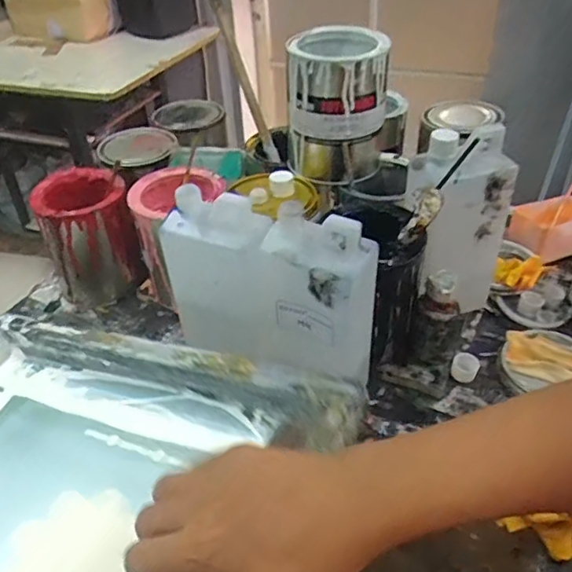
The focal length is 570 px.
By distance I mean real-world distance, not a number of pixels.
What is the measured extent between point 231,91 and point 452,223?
5.728ft

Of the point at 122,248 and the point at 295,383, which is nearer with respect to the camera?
the point at 295,383

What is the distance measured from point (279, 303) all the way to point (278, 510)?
0.803 feet

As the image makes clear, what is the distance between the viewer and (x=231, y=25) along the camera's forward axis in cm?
203.7

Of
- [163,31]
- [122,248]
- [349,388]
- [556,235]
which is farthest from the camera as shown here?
[163,31]

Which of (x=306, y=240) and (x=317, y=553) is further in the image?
(x=306, y=240)

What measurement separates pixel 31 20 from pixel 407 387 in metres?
1.879

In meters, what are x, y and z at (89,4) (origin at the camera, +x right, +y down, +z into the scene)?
(-0.630, -0.902, 1.816)

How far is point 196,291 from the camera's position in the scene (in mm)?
558

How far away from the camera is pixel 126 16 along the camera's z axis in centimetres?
185.1

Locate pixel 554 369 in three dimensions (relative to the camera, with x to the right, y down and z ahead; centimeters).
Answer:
(28.7, 9.0, 60.7)

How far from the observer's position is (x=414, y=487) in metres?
0.310

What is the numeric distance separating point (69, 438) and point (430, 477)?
35.7 cm

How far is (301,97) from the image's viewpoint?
0.591 meters

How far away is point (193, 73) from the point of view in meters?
2.075

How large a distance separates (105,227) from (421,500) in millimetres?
505

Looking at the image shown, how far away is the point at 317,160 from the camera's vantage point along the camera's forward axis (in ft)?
2.089

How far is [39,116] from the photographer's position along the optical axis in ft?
5.850

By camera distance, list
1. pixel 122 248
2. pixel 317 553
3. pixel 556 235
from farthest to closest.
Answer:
pixel 556 235
pixel 122 248
pixel 317 553

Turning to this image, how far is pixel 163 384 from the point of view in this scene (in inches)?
21.67

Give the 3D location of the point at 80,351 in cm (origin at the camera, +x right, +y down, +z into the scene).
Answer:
(-21.2, 6.8, 58.6)

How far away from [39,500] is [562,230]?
70.2 centimetres

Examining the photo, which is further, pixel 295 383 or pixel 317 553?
pixel 295 383
